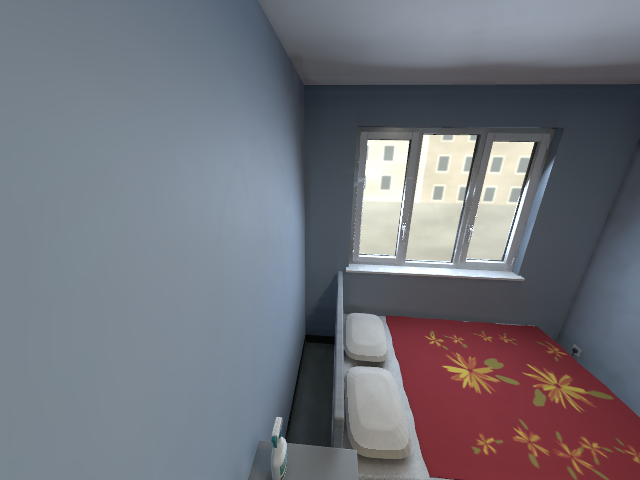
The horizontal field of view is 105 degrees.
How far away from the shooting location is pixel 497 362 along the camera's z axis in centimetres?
203.7

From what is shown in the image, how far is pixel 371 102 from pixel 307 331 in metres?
2.391

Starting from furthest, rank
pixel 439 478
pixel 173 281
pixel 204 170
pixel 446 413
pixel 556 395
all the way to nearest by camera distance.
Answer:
pixel 556 395
pixel 446 413
pixel 439 478
pixel 204 170
pixel 173 281

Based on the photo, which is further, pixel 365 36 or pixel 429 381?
pixel 429 381

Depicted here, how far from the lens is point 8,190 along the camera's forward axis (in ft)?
0.800

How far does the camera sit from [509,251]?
2.403 m

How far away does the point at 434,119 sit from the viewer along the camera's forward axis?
79.82 inches

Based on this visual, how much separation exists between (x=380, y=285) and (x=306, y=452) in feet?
5.537

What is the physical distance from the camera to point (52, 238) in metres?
0.283

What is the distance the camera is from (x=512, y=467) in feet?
4.437

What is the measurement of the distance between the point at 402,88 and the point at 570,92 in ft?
4.148

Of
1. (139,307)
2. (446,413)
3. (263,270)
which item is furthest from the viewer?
(446,413)

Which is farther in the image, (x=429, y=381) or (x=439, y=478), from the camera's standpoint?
(x=429, y=381)

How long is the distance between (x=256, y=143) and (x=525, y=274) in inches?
108.71

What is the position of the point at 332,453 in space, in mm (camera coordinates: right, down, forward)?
(56, 950, 1100)

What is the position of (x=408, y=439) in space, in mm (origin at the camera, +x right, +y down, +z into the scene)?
(505, 1138, 1411)

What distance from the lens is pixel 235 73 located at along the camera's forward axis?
29.12 inches

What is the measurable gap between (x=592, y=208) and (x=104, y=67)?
322.8 cm

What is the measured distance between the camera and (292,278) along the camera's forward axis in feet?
6.081

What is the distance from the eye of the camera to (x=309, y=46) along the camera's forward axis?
4.215ft

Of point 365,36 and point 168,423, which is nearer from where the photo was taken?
point 168,423

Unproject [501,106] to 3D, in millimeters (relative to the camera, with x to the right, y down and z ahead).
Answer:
(1438, -1058, 1960)

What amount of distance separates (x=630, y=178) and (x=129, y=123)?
3.261 meters
